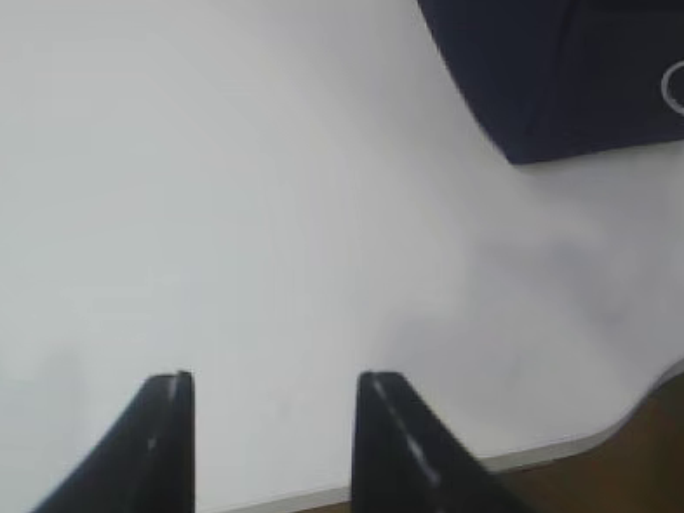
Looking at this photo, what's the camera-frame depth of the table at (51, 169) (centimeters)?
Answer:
Roughly 43.9 cm.
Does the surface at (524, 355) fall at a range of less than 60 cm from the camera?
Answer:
yes
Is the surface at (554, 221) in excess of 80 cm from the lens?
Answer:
no
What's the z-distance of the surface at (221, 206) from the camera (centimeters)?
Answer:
I'd say 42.3 cm.
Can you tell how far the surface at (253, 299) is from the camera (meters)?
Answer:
0.392 m or so.
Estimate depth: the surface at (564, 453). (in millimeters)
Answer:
359 mm from the camera.
